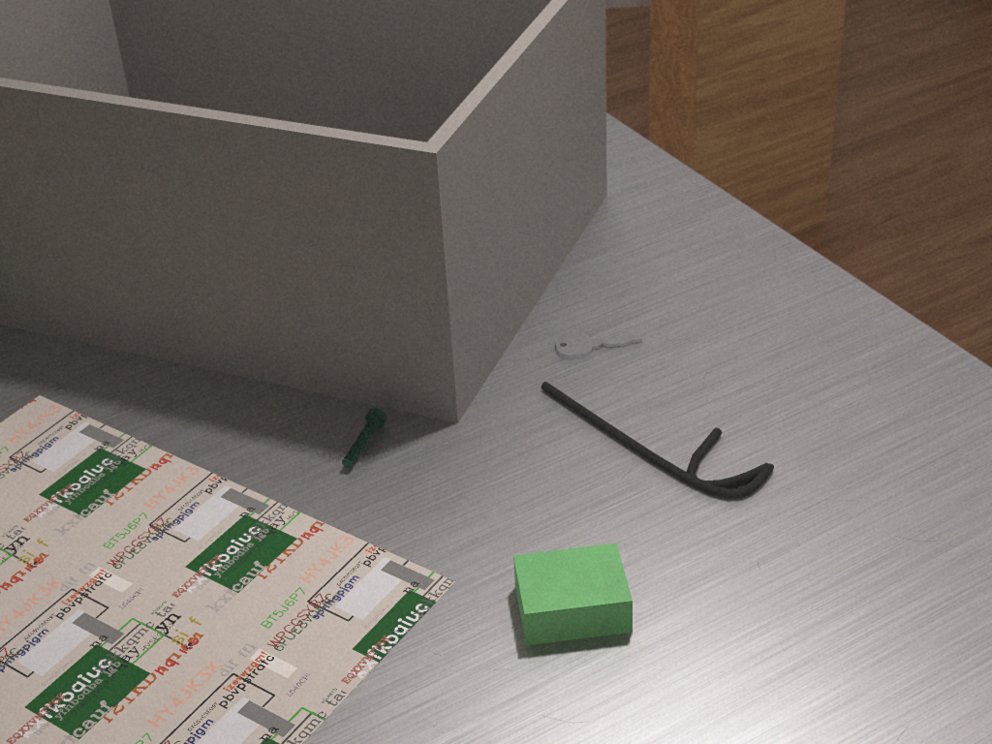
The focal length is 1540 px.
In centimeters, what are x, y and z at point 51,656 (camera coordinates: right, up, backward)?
(-21.1, -13.5, -73.0)

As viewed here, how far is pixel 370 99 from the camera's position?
1064mm

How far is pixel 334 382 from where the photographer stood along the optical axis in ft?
2.873

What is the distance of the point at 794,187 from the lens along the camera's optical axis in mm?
2561

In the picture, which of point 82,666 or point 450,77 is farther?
point 450,77

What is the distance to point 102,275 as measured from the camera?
0.897 meters

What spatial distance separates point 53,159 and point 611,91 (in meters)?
2.314

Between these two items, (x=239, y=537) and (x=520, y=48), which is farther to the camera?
(x=520, y=48)

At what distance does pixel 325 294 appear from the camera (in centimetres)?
83.9

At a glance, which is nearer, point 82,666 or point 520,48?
point 82,666

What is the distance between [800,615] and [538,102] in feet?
1.092

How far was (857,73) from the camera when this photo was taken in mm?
3090

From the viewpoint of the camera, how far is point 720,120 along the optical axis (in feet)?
7.851

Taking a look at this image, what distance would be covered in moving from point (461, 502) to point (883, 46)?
8.593 ft

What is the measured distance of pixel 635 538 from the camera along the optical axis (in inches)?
30.56

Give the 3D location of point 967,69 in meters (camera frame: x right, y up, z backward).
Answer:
(0.944, 0.606, -3.081)

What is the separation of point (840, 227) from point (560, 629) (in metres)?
2.026
